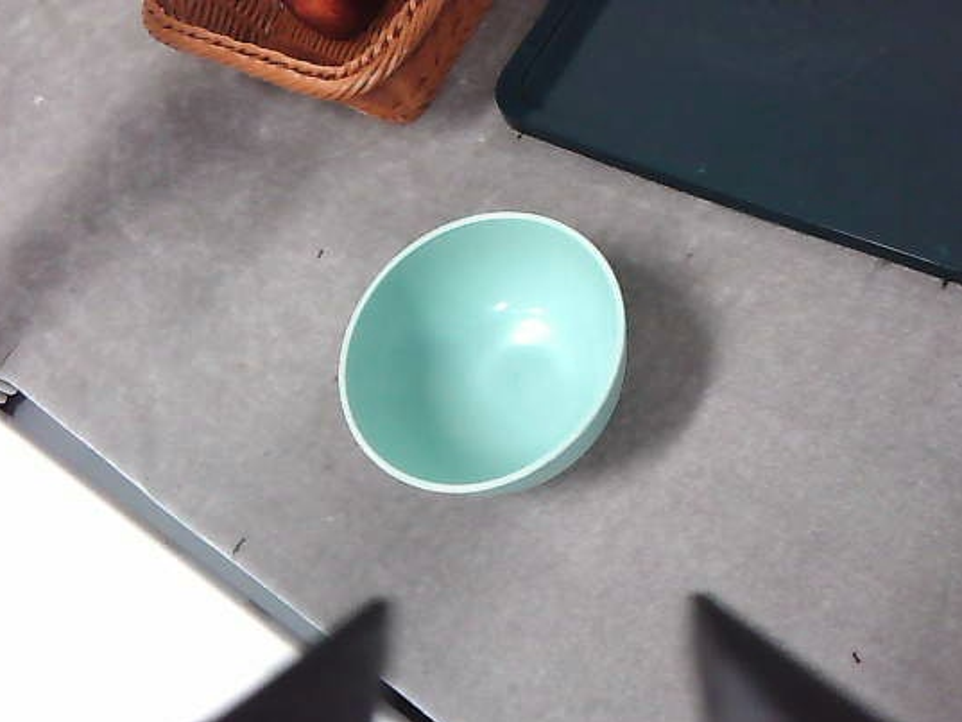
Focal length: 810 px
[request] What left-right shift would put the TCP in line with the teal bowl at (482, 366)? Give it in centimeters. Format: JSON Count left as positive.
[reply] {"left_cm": 2.4}
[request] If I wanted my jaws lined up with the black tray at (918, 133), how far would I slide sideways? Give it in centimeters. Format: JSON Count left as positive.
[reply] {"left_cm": -16.0}
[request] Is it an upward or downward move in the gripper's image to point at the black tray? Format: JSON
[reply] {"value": "up"}
